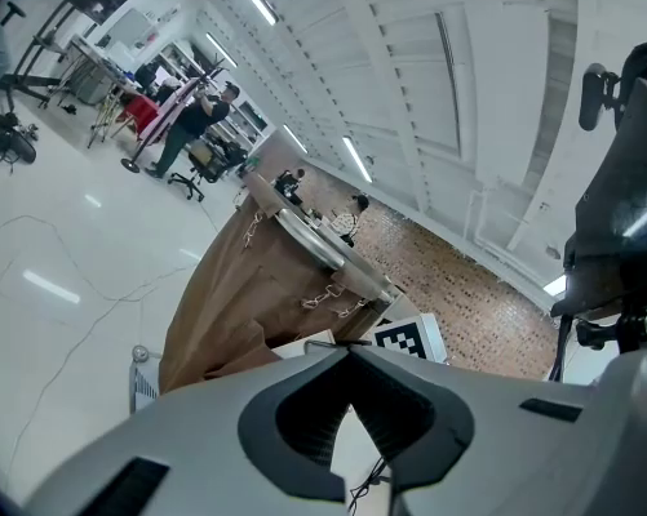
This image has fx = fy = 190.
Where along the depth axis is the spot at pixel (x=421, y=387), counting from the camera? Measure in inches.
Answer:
It's 2.3 inches away.
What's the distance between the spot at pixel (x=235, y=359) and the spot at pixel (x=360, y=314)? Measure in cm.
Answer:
I'd say 28.1 centimeters.
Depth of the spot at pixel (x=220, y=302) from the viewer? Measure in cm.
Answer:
About 32.0 centimeters from the camera.
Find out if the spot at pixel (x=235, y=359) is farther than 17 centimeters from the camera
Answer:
Yes
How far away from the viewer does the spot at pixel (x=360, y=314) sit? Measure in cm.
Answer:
44.9 centimeters, roughly.
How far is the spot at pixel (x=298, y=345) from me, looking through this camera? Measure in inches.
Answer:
I'd estimate 13.1 inches.
